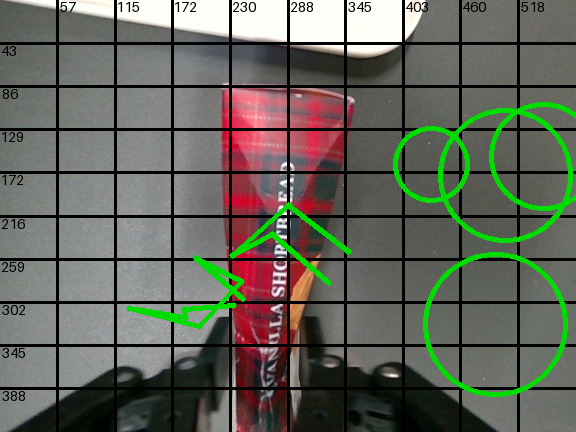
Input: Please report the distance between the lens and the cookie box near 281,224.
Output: It's 10.0 cm away.
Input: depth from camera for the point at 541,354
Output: It's 25.1 cm away.
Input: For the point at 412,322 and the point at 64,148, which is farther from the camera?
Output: The point at 412,322 is deeper.
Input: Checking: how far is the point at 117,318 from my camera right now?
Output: Estimated at 20.7 cm.
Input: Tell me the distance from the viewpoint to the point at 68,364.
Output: The point at 68,364 sits about 20.7 cm away.
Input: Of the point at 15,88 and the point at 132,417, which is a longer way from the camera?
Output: It's the point at 15,88.
